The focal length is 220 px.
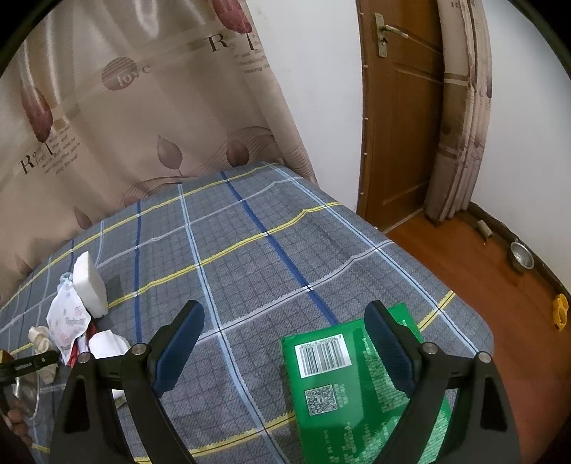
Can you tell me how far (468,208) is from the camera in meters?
1.107

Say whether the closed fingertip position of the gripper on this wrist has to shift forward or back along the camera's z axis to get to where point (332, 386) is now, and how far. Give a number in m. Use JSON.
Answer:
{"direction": "back", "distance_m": 0.024}

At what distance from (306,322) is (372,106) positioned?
0.708 m

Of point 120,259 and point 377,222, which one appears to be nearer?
point 120,259

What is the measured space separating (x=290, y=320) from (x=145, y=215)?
1.222 feet

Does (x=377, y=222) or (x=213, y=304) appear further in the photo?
(x=377, y=222)

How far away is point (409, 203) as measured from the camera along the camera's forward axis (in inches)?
42.54

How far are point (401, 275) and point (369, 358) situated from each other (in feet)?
0.464

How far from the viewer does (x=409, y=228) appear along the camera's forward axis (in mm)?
1084

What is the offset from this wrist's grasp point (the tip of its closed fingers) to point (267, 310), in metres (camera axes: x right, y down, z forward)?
(-0.019, 0.033, 0.088)

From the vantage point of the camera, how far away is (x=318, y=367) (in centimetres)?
11.6

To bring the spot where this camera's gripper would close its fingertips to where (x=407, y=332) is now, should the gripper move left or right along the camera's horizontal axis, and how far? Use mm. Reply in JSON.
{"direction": "right", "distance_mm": 50}

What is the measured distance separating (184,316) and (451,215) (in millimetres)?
1469

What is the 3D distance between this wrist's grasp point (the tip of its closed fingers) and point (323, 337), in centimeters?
3.4

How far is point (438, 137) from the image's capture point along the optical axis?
0.892m

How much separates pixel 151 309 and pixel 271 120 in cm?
39.1

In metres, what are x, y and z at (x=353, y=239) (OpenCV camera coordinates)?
(0.089, -0.003, 0.273)

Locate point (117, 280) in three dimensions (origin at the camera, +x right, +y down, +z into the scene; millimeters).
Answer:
(-260, 60, 269)

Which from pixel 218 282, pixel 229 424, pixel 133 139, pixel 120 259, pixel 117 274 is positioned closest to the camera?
pixel 229 424

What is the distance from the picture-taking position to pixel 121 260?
30.1cm

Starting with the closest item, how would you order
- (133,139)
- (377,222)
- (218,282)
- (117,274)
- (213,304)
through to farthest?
1. (213,304)
2. (218,282)
3. (117,274)
4. (133,139)
5. (377,222)

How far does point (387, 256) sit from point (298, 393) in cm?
19.6

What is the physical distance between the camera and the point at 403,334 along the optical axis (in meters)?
0.075

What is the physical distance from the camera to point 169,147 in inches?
15.74

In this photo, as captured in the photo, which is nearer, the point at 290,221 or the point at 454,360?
the point at 454,360

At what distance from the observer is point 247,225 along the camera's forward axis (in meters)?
0.326

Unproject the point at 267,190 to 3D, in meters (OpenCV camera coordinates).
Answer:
(-0.031, -0.094, 0.388)
